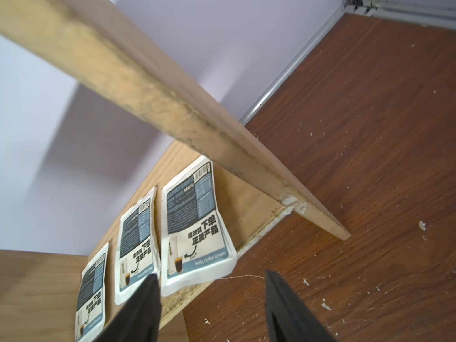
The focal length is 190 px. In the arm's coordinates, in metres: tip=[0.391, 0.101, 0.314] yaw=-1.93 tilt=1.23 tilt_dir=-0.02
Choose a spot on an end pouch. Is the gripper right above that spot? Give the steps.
End pouch: at (197, 227)
Going straight down, the gripper lands at: (348, 313)
Offset right in the image ≈ -0.059 m
Offset up in the image ≈ 0.058 m
Image right, in the arm's axes = (cos(yaw), sin(yaw)) = (cos(-1.93), sin(-1.93)) = (-0.352, -0.936)
Image up, in the arm's axes = (-sin(yaw), cos(yaw)) = (0.936, -0.352)
Move = offset right × image right + offset up × image up = -0.059 × (-0.352, -0.936) + 0.058 × (0.936, -0.352) = (0.075, 0.035) m
Target = tip + move = (0.391, 0.101) + (0.075, 0.035) = (0.466, 0.136) m
Distance to move = √(0.075² + 0.035²) = 0.083 m
Lined up (within 0.02 m)? 0.083 ≥ 0.02, so no
